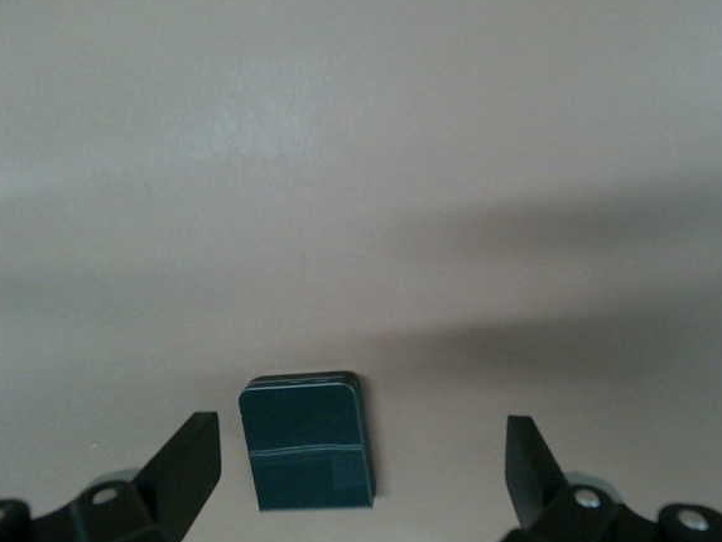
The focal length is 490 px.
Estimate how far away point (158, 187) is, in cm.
28.9
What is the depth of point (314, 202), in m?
0.281
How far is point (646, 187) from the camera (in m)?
0.262
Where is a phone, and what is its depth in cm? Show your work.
Location: (302, 418)
Endpoints: (247, 447), (367, 437)
Span in pixels = √((367 − 247)² + (447 − 437)²) = 120 px
Physical span ≈ 7.4 cm
Depth = focal length × physical span / span in pixels = 490 × 7.4 / 120 = 30.2 cm
